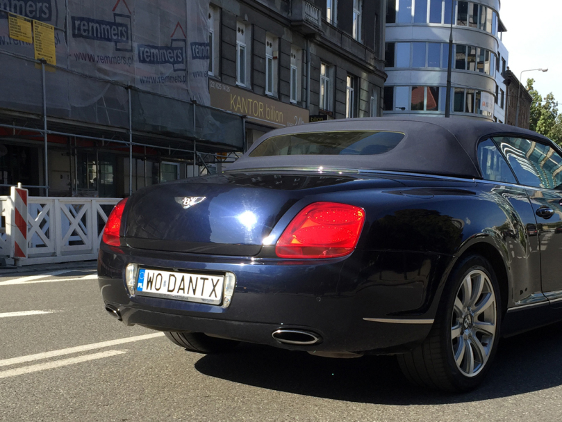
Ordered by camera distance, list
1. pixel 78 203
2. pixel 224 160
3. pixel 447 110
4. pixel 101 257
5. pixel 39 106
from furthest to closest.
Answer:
pixel 447 110 > pixel 224 160 > pixel 39 106 > pixel 78 203 > pixel 101 257

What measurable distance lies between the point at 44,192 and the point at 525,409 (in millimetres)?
15058

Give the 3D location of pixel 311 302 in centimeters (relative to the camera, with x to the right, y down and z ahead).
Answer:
(13, 38, 321)

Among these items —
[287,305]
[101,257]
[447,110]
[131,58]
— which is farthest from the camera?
[447,110]

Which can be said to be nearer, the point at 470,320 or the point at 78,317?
the point at 470,320

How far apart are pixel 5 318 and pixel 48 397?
2.44 m

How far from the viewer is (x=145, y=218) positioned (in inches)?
149

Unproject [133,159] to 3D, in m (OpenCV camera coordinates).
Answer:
(-3.84, -1.34, 20.36)

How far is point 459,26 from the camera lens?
4852 cm

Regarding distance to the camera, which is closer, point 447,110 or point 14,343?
point 14,343

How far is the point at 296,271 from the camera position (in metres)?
3.23

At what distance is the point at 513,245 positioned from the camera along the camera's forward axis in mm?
4051

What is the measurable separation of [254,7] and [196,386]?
67.6 ft

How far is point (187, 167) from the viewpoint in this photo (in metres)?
22.5

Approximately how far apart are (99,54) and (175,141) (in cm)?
312

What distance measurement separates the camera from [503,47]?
65.1 metres

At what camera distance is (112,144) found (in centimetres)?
1925

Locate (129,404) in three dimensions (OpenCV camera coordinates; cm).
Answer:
(-68, 87, 349)

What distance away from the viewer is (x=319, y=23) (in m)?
27.1

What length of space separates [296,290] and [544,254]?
190 centimetres

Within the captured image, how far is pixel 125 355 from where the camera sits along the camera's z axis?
451 centimetres

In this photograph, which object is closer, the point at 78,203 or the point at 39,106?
the point at 78,203

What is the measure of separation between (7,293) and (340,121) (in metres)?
4.09
